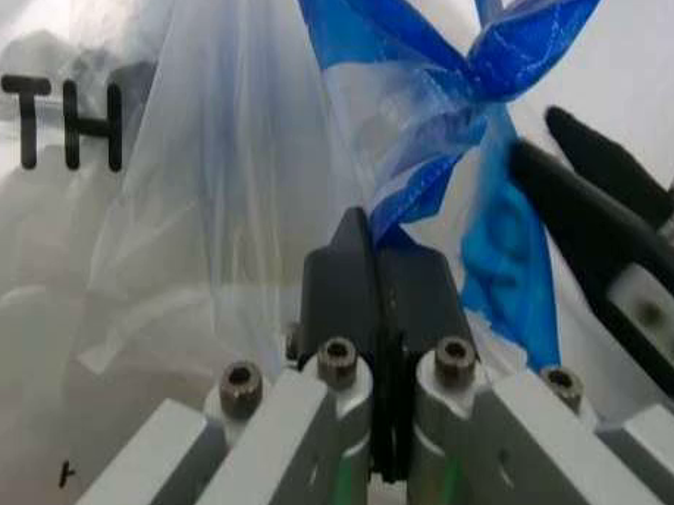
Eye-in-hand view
[INFO] nearer item, the point at (x=599, y=52) vs the point at (x=231, y=338): point at (x=231, y=338)
[INFO] measured depth of the point at (x=163, y=179) (centimetres): 22.7
[INFO] camera-to-point at (x=247, y=306) distance (centimetres): 25.7
[INFO] 3D distance between the point at (x=215, y=282) and the point at (x=247, y=306) (centimetres): 2.0
[INFO] the point at (x=49, y=442) depth value (centimetres): 24.5
[INFO] the point at (x=215, y=282) distance from lens (centimetres): 24.8
[INFO] d(the point at (x=134, y=297), the point at (x=599, y=52)) (centimetres): 39.4
[INFO] the point at (x=49, y=442) to the point at (x=163, y=179) dist (centimetres): 12.2
